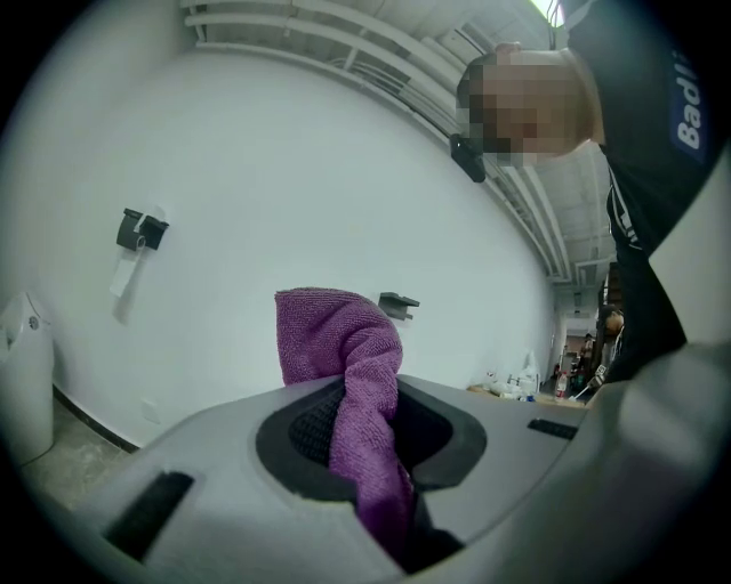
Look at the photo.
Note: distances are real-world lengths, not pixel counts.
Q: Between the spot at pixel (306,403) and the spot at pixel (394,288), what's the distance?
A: roughly 790mm
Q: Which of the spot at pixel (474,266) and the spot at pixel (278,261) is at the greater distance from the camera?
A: the spot at pixel (474,266)
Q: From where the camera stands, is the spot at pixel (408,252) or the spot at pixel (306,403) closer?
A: the spot at pixel (306,403)
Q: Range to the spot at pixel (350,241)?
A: roughly 748mm
